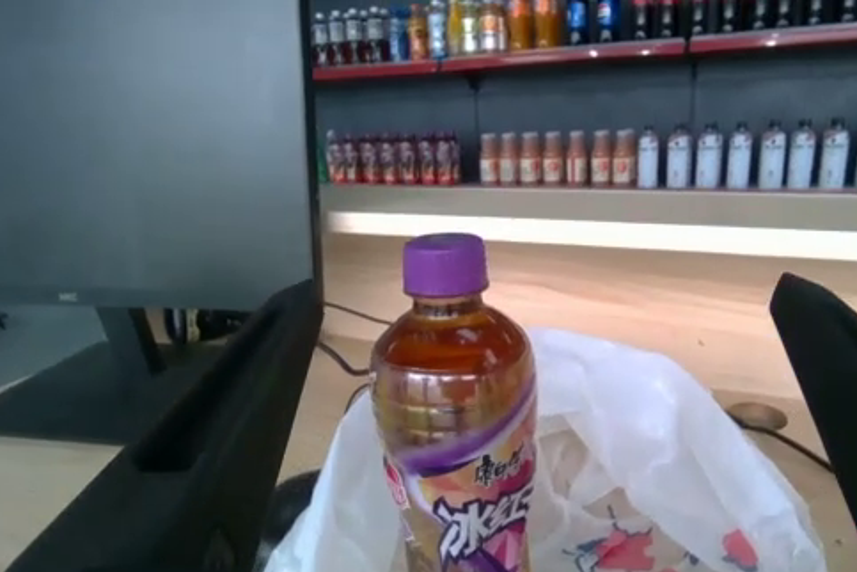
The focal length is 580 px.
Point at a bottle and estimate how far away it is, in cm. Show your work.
Location: (453, 363)
Endpoints: (377, 424), (535, 421)
Span in pixels = sqrt((535 - 377)^2 + (424 - 421)^2) = 158 px
Real span ≈ 6.1 cm
Distance from the camera = focal length * real span / span in pixels = 580 * 6.1 / 158 = 22.4 cm
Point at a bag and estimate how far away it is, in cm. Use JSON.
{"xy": [671, 530], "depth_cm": 36.7}
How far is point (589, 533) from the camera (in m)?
0.383
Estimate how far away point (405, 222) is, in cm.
50.3
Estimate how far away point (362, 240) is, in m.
0.649
